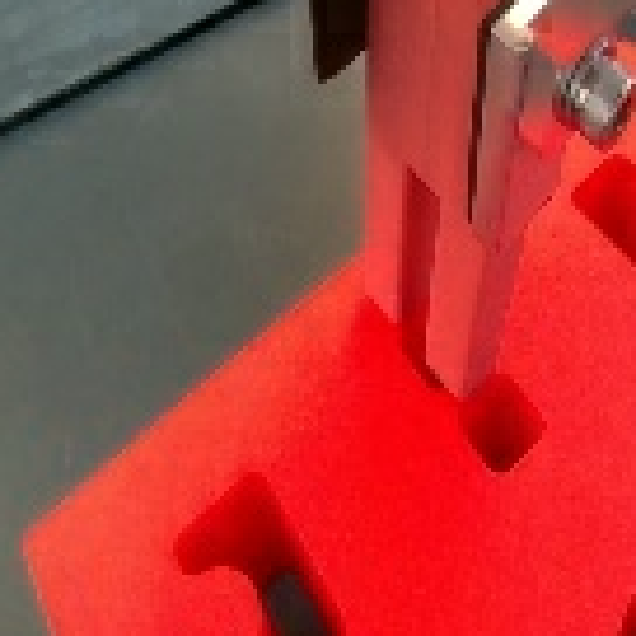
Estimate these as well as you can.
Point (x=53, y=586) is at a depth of 189 millimeters.
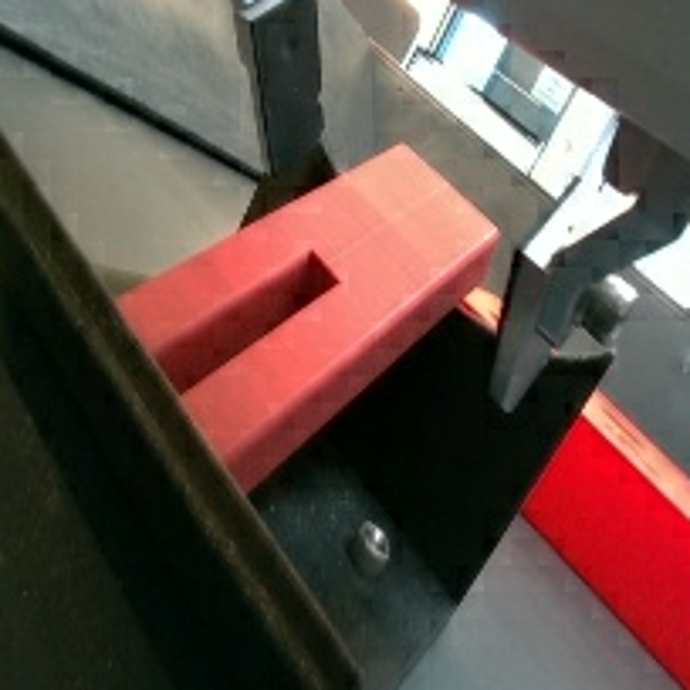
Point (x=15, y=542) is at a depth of 89 millimeters.
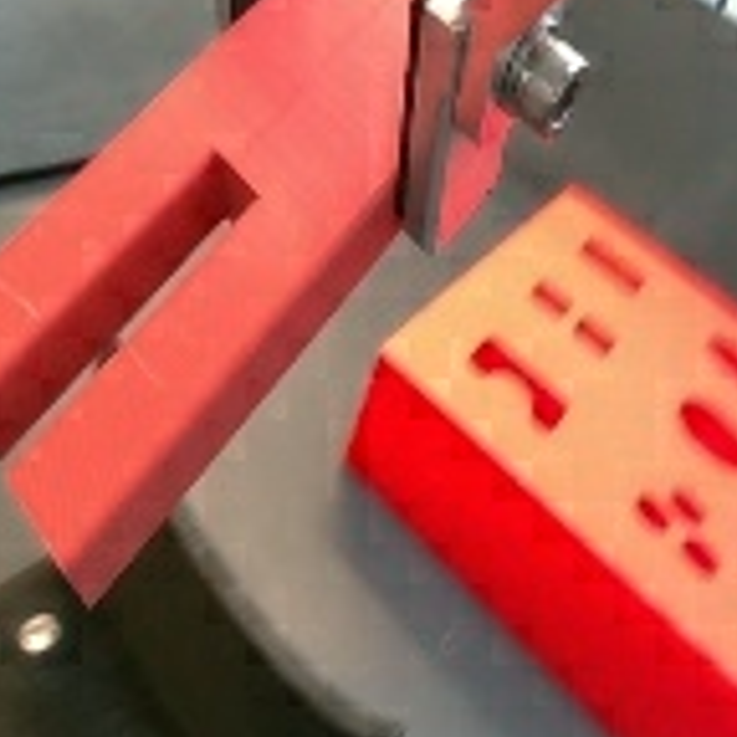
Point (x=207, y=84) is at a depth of 131 millimeters.
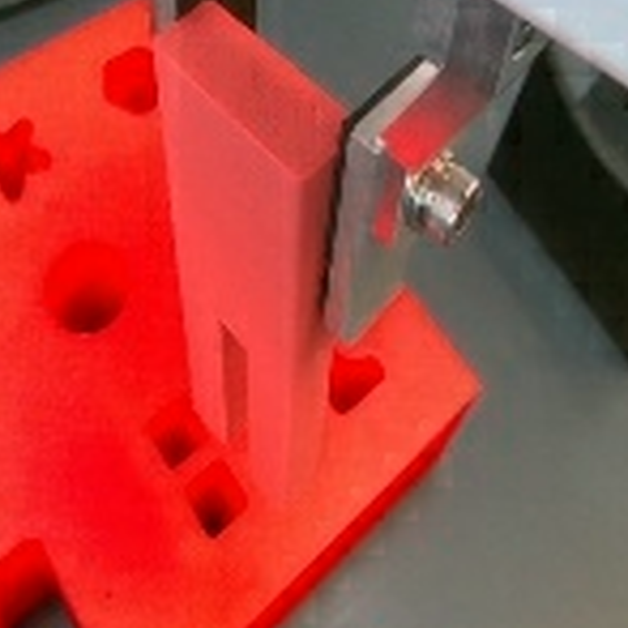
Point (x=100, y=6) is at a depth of 415 millimeters.
